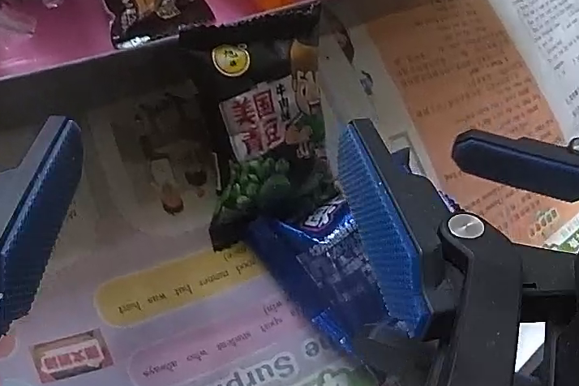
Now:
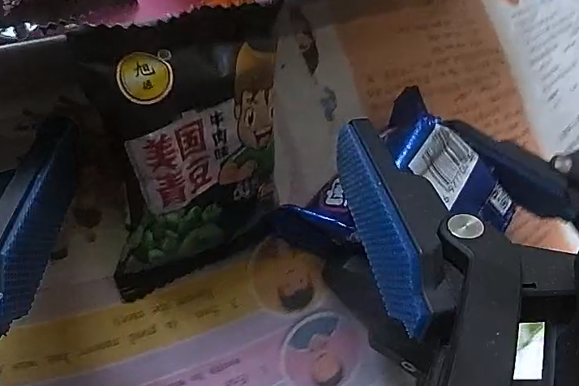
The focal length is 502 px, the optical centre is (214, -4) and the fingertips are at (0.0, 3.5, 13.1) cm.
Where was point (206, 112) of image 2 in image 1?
[273, 84]
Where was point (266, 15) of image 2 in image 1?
[309, 22]
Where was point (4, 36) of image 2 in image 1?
[125, 46]
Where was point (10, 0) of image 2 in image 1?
[126, 21]
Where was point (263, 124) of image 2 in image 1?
[314, 97]
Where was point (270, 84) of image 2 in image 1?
[316, 68]
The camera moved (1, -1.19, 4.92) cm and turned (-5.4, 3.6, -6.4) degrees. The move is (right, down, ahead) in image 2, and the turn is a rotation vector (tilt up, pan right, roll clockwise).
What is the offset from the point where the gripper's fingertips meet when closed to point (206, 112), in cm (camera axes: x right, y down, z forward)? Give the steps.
Same point in image 1: (273, 84)
Lens distortion: small
Without the rotation = (273, 84) rotated by (5.4, -3.6, 6.4) degrees = (233, 40)
Disparity in y = 40 - 112 = -72 px
Pixels from centre = 40 - (-4) = 44 px
Depth = (focal length × move down - pixels from centre × move ahead) / disparity = (502 × (-1.19) - 44 × 4.92) / (-72) = (-597.38 - 216.48) / (-72) = -813.86 / (-72) = 11.3 cm
Right of the camera = (x - centre x) × depth / focal length = (206 - 214) × 11.3 / 502 = -0.2 cm
Down from the camera = (y - centre y) × depth / focal length = (112 - (-4)) × 11.3 / 502 = 2.6 cm
From the fingertips = (right, down, depth) - fingertips = (-0.2, 2.6, 11.3) - (0.0, 3.5, 13.1) = (-0.2, -0.9, -1.8) cm
Would the fingertips close on that exact spot? maybe
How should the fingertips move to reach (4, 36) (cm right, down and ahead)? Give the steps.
Same point in image 1: (125, 46)
Lens distortion: too large to triangulate
Depth by eye ≈ 11.3 cm
Right of the camera ≈ -5.1 cm
Down from the camera ≈ 1.0 cm
From the fingertips = (right, down, depth) - fingertips = (-5.1, 1.0, 11.3) - (0.0, 3.5, 13.1) = (-5.1, -2.5, -1.8) cm
Would the fingertips close on that exact spot? no
